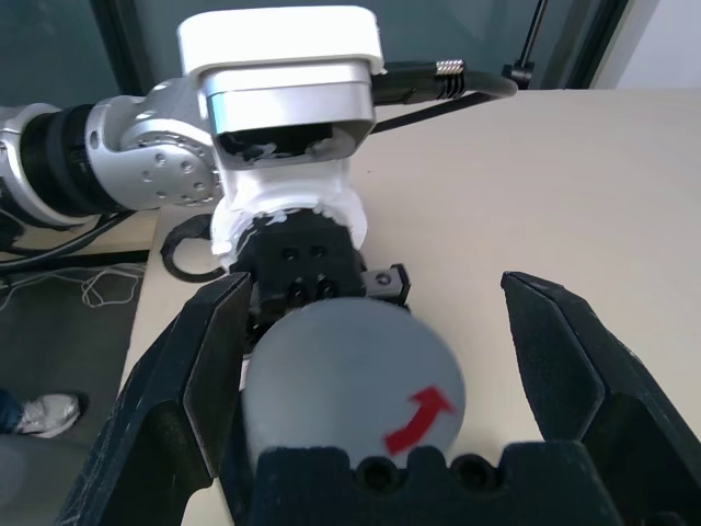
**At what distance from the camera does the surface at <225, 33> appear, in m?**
0.122

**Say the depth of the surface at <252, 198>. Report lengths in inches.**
6.3

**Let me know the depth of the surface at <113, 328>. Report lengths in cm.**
97.1

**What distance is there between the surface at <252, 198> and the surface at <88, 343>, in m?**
0.958

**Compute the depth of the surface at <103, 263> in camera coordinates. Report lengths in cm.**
106.8

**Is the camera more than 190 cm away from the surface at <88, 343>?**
no

